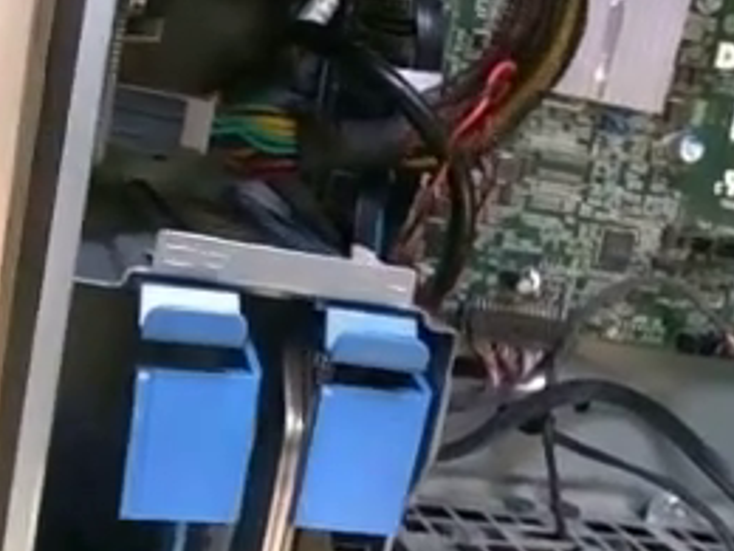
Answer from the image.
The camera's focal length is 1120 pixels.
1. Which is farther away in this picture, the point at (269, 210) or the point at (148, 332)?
point at (269, 210)
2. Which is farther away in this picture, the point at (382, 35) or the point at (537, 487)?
point at (537, 487)
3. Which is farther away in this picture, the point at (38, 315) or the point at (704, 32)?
point at (704, 32)
